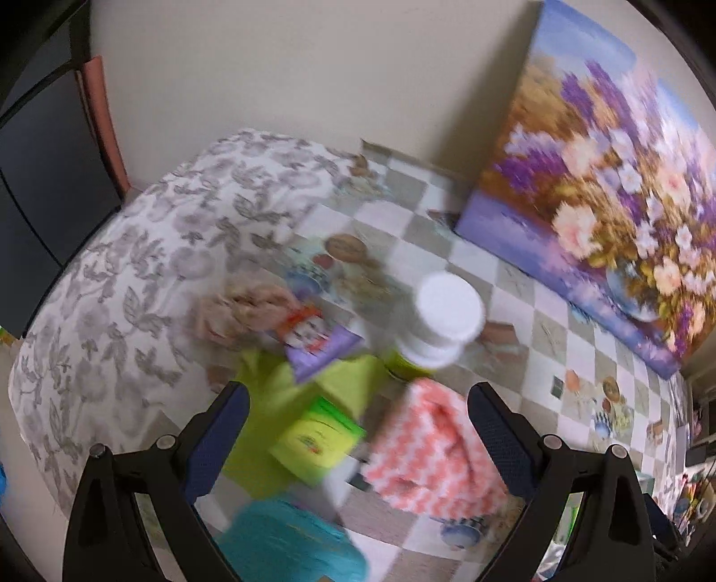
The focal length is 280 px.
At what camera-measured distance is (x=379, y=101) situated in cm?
35.3

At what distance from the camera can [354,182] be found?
387 mm

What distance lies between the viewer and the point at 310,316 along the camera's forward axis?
0.219m

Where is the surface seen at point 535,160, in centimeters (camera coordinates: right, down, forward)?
(21.7, -17.9, 24.5)

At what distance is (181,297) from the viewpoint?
0.850 feet

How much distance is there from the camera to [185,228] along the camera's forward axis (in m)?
0.308

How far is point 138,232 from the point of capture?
297 millimetres

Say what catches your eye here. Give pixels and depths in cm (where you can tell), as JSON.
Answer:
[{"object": "lime packet", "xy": [317, 440], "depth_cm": 18.9}, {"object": "floral painting", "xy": [617, 188]}, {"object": "teal cloth", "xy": [291, 541]}, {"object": "white-capped bottle", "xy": [443, 322], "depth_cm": 16.3}, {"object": "checked tablecloth", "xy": [528, 304], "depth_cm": 31.1}, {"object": "pink chevron cloth", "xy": [429, 452], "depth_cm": 17.0}]

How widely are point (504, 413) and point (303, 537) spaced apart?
0.390 ft

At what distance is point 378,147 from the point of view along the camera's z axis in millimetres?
356

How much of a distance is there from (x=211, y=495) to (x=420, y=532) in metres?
0.184

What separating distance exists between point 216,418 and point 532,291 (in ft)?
1.259

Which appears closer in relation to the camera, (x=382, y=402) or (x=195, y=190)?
(x=382, y=402)

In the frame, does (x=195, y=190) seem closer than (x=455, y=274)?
No

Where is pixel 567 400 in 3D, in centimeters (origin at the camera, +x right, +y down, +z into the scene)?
(25.8, 11.4, 24.9)

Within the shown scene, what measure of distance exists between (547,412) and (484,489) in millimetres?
138

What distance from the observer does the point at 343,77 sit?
338mm

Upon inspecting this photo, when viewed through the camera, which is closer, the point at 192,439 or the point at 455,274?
the point at 192,439
